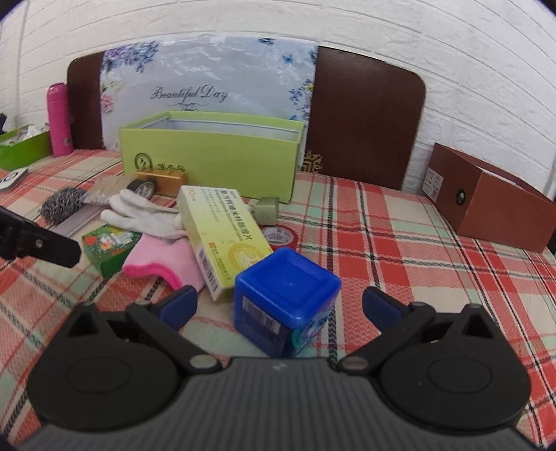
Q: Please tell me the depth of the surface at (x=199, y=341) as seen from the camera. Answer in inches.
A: Approx. 6.6 in.
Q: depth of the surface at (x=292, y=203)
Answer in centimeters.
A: Approx. 36.0 cm.
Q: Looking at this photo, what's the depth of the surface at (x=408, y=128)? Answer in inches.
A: Approx. 16.4 in.
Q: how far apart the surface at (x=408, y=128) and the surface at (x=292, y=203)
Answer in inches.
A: Approx. 10.9 in.
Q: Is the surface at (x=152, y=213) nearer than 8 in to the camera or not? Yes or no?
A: No.
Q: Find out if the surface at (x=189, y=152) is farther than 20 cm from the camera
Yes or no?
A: Yes.
